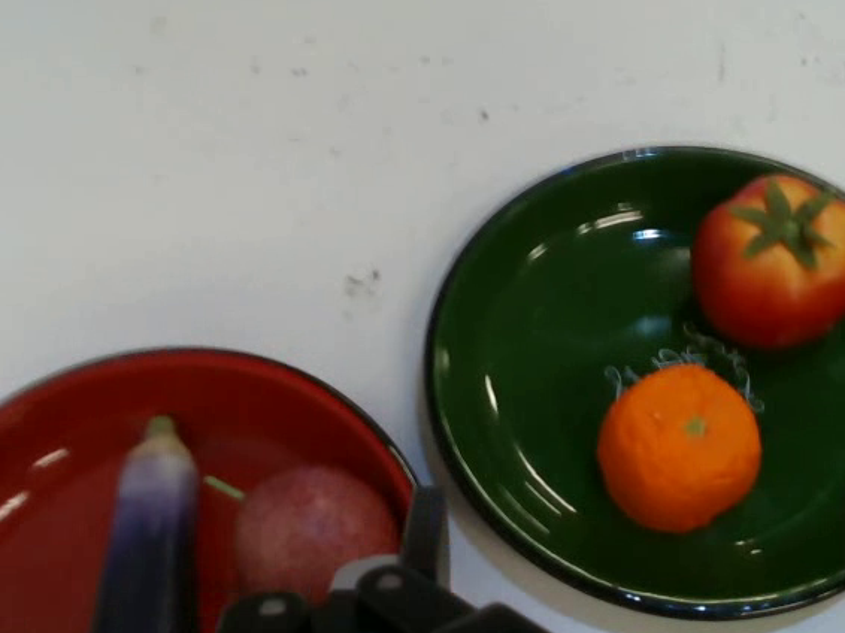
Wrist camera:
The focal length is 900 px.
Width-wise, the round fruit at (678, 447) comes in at 2.6 inches.
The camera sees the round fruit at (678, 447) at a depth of 13.5 inches.
